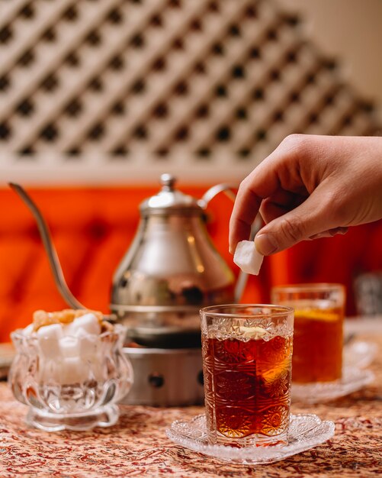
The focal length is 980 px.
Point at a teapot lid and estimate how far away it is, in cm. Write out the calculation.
Pixel: (169, 200)
Endpoints: (143, 201), (197, 201)
Span in the image = 197 - 143 = 54 px
True span ≈ 4.9 cm
Distance = focal length × true span / span in the image = 980 × 4.9 / 54 = 88.9 cm
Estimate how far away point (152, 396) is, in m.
0.83
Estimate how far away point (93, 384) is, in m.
0.75
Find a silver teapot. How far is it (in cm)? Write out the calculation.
Pixel: (161, 268)
Endpoints: (12, 188), (239, 293)
Span in the image = √((239 - 12)² + (293 - 188)²) = 250 px
True span ≈ 22.2 cm
Distance = focal length × true span / span in the image = 980 × 22.2 / 250 = 87.0 cm
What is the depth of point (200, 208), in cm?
90.1
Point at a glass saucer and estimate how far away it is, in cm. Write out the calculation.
Pixel: (253, 455)
Endpoints: (169, 438), (332, 435)
Span in the image = √((332 - 169)² + (438 - 435)²) = 163 px
True span ≈ 11.0 cm
Distance = focal length × true span / span in the image = 980 × 11.0 / 163 = 66.1 cm
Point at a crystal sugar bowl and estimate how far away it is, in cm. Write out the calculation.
Pixel: (71, 376)
Endpoints: (10, 374), (132, 379)
Span in the image = √((132 - 10)² + (379 - 374)²) = 122 px
True span ≈ 9.3 cm
Distance = focal length × true span / span in the image = 980 × 9.3 / 122 = 74.7 cm
